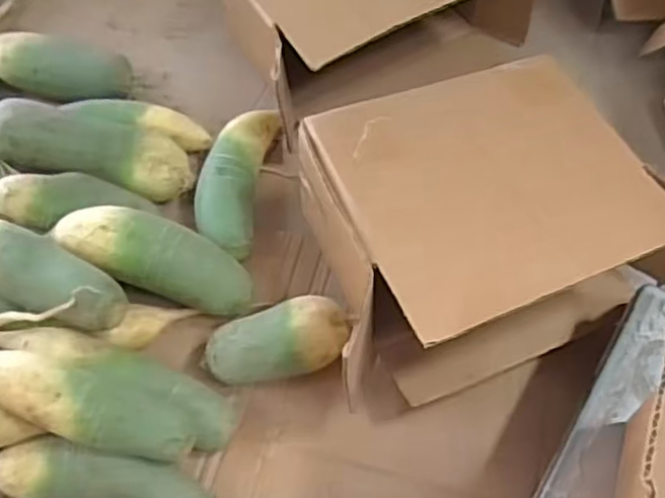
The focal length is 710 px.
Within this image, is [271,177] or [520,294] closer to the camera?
[520,294]

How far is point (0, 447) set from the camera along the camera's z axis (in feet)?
1.913

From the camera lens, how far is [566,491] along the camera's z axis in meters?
0.508

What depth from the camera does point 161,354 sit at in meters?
0.666

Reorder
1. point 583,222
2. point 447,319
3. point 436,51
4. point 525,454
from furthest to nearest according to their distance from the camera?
point 436,51
point 525,454
point 583,222
point 447,319

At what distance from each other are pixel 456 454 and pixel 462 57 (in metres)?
0.492

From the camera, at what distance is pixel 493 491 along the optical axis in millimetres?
610

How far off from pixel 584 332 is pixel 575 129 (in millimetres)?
187

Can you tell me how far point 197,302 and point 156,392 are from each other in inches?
3.90

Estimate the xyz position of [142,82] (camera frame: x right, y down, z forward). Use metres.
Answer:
(-0.223, -0.196, 0.851)

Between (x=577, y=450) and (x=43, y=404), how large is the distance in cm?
40.4

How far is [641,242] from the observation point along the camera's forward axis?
54.5 centimetres

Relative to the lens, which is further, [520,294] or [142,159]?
[142,159]

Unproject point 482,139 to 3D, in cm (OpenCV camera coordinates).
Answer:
(13.2, -9.7, 62.3)

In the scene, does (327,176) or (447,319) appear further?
(327,176)

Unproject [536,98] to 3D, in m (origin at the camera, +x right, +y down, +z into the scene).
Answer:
(0.188, -0.138, 0.644)

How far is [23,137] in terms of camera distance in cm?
69.9

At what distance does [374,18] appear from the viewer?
718mm

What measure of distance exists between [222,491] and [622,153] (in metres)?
0.451

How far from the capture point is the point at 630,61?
33.45 inches

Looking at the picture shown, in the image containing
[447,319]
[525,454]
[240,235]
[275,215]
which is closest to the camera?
[447,319]

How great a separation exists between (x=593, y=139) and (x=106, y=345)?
460mm

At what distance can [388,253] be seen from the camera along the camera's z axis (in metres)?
0.544
